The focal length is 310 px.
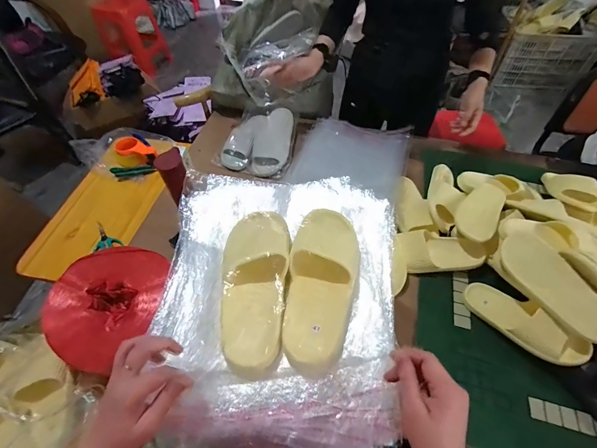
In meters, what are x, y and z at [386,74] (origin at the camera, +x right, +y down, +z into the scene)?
(0.348, -0.593, 1.239)

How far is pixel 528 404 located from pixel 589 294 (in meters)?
0.266

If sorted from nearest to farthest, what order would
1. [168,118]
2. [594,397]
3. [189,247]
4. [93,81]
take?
1. [189,247]
2. [594,397]
3. [168,118]
4. [93,81]

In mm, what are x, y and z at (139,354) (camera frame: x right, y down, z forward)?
(-181, 149, 356)

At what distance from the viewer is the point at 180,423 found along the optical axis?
1.289 feet

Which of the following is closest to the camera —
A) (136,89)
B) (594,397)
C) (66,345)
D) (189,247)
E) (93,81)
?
(189,247)

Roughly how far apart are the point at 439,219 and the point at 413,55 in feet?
2.288

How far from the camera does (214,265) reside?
52.1 centimetres

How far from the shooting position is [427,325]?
75.7cm

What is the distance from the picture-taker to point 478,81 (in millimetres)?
940

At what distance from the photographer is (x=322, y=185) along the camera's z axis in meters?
0.613

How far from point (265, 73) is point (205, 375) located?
1.060 metres

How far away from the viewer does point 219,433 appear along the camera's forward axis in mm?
394

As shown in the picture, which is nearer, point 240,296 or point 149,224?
point 240,296

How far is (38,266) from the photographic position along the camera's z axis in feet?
2.868

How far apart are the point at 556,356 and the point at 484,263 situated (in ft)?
0.801

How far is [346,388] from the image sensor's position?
1.362 feet

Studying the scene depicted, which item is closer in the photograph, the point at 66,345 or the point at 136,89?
the point at 66,345

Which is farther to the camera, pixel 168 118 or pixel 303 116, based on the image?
pixel 168 118

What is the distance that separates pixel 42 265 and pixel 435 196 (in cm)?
113.3

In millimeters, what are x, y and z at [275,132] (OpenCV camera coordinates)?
(-81, -326, 1112)

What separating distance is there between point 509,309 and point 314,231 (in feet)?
1.789

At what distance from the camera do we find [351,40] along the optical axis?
44.70 inches
